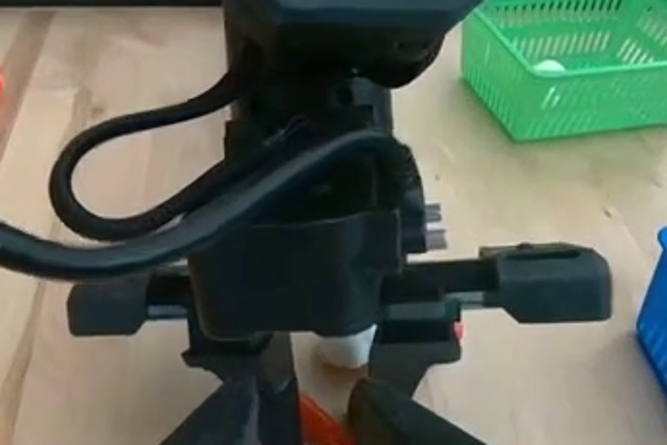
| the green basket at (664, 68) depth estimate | 0.38 m |
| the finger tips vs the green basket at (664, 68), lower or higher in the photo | Lower |
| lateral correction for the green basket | Right |
